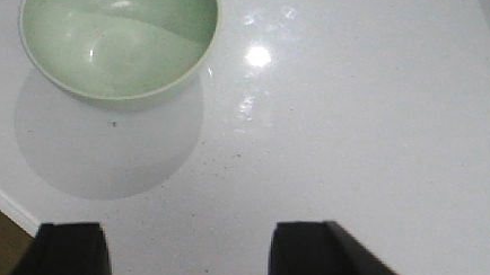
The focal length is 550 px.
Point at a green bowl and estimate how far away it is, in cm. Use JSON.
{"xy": [117, 20], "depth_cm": 43.6}
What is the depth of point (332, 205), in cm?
37.5
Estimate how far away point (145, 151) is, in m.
0.392
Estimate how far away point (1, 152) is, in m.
0.393
